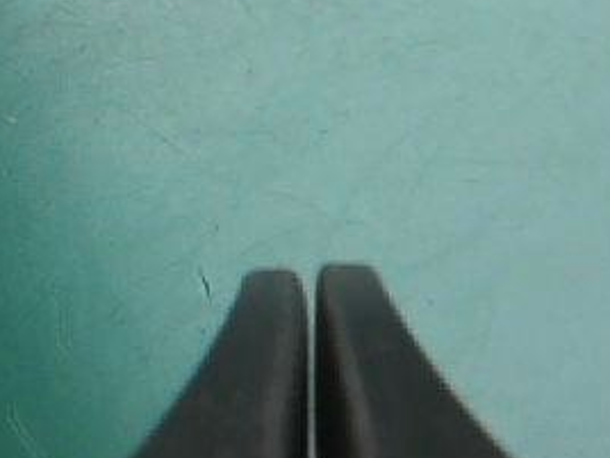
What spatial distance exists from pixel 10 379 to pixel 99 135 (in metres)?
0.072

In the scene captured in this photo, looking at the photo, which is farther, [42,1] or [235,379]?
[42,1]

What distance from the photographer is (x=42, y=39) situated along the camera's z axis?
1.111 ft

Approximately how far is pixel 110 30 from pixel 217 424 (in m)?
0.266

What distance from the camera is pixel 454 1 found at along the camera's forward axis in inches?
13.05

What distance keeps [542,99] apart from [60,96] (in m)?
0.139

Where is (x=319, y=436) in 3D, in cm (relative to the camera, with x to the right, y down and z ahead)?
(0.1, 1.8, 10.7)

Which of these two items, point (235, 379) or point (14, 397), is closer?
point (235, 379)

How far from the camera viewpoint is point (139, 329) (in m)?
0.292

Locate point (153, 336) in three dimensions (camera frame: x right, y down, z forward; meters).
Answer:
(-0.038, 0.026, 0.291)

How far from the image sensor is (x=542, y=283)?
0.945 ft

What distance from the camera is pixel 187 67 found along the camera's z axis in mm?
329

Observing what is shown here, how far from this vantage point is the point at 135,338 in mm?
291

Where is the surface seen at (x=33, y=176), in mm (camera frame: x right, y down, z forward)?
(-76, -15, 316)

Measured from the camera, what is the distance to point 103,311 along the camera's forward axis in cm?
29.5

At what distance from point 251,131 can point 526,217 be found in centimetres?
7.9

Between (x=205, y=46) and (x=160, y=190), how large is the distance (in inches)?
1.96

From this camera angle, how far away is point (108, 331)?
29.2cm

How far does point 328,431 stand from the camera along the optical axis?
100 mm

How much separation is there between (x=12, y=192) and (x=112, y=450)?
0.261ft

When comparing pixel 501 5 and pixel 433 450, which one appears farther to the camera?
pixel 501 5
